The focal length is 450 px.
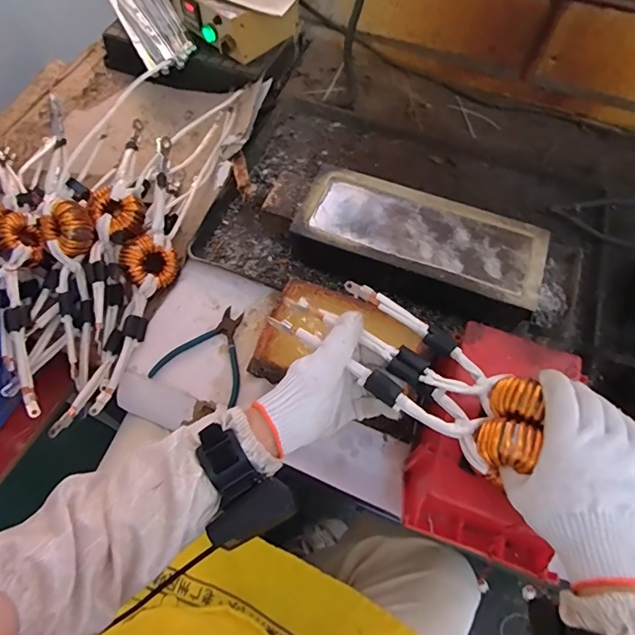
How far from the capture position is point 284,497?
36.7cm

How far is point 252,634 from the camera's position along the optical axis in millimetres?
502

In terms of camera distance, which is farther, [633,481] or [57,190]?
[57,190]

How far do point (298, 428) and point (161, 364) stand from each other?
290mm

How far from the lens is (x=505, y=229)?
63.3cm

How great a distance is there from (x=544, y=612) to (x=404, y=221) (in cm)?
46.9

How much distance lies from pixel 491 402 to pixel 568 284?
28.8 cm

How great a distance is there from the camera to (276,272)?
683 mm

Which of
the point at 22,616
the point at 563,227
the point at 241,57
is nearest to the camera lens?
the point at 22,616

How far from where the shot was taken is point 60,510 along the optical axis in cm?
33.1

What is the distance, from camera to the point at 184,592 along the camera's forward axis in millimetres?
545

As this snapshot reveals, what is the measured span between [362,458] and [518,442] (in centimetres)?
23.3

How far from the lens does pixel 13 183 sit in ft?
2.519

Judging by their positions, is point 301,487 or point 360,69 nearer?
point 360,69

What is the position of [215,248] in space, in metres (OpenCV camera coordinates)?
(-0.159, -0.109, 0.710)

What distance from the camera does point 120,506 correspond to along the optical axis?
1.112ft

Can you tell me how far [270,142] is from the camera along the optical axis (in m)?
0.819

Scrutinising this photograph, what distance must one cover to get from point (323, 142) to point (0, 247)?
545mm

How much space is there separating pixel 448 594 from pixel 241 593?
0.840 feet

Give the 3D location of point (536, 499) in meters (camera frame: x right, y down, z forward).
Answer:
(0.170, 0.141, 0.352)

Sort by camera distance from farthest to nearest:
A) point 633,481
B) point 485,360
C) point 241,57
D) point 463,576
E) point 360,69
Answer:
point 360,69
point 241,57
point 463,576
point 485,360
point 633,481

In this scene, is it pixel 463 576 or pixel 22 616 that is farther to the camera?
pixel 463 576

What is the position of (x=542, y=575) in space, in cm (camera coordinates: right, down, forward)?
(21.5, 24.6, 43.1)
